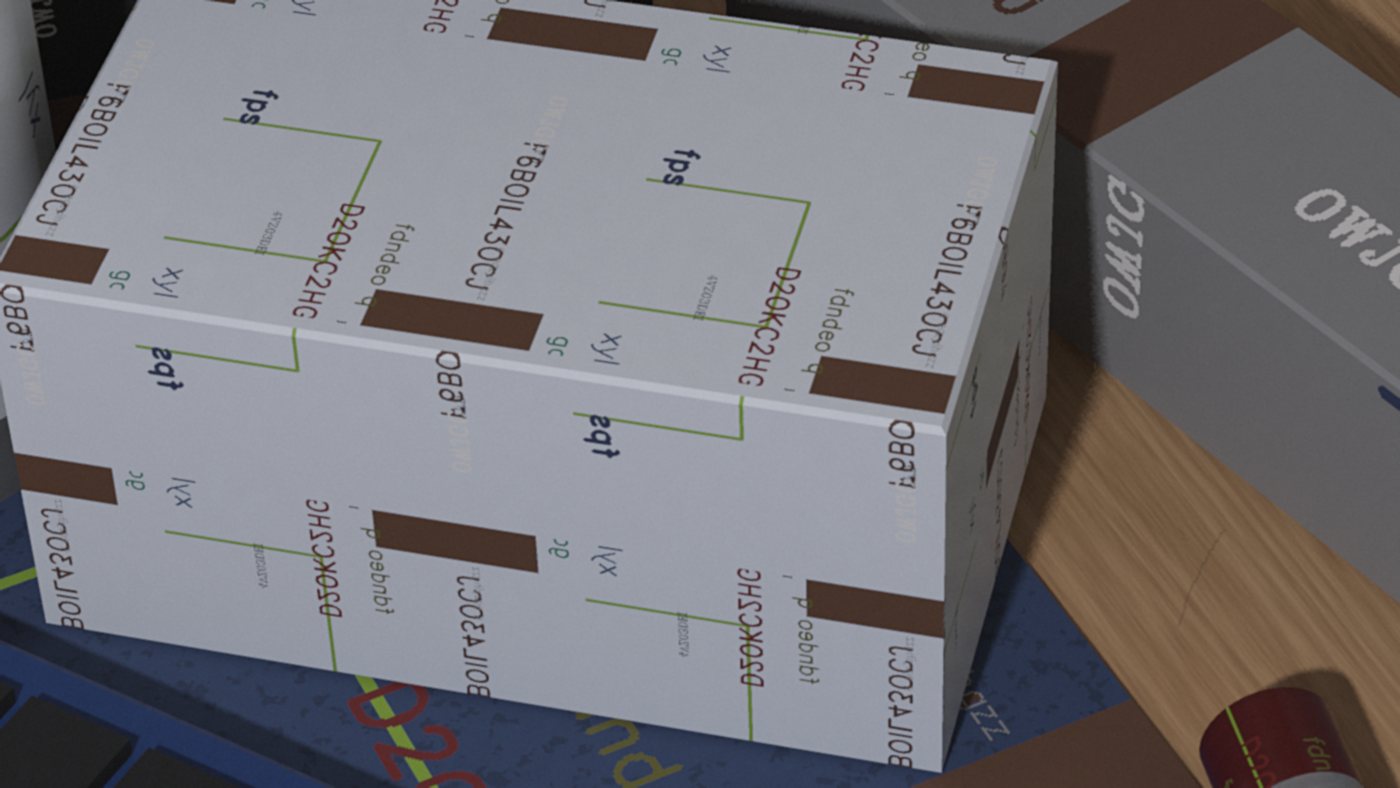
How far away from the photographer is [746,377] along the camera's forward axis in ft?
1.84

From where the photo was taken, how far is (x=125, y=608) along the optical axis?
24.29 inches

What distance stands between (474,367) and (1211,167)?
0.12 m

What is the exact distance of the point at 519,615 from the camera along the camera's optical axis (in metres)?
0.60

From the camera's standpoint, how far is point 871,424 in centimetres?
55.7

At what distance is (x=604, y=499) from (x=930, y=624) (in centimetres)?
4.5

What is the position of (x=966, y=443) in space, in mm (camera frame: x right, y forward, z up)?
(34, 574, -6)

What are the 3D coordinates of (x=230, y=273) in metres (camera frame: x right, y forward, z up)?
(-0.061, 0.579, 0.016)

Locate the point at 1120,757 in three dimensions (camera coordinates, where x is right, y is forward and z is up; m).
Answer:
(0.057, 0.601, -0.049)

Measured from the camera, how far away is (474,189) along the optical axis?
0.59m

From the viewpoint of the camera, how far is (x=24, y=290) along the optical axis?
579 mm

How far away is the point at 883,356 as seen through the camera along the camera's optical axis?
564 millimetres

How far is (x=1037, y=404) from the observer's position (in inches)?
25.26

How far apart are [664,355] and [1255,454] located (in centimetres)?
10.8

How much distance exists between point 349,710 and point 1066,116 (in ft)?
0.44

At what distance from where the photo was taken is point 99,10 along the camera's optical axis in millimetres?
655

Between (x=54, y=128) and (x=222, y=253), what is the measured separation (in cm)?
9.5

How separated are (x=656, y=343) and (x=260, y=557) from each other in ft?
0.23
